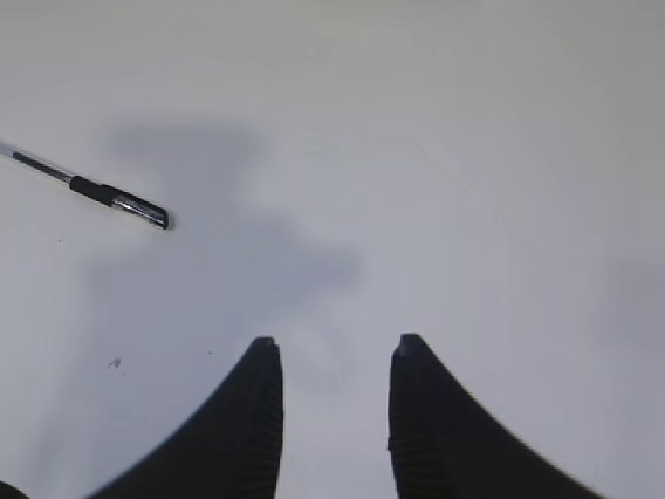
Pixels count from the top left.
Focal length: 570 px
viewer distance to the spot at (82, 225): 38.1cm
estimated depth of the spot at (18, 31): 40.8cm
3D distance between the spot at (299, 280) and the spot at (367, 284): 4.6cm
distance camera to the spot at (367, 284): 39.3cm
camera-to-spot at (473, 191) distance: 41.8cm
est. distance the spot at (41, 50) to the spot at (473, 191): 32.3cm
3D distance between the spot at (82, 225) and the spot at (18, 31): 15.3cm
